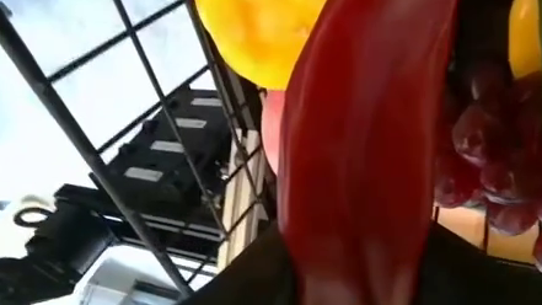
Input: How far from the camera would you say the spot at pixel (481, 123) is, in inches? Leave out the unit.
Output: 3.4
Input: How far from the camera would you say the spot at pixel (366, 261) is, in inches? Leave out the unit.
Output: 2.9
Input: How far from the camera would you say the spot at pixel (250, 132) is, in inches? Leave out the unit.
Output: 10.5
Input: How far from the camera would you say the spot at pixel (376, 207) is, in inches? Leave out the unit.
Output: 2.9
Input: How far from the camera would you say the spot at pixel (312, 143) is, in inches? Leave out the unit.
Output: 2.9
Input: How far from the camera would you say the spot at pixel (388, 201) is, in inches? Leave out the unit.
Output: 2.9
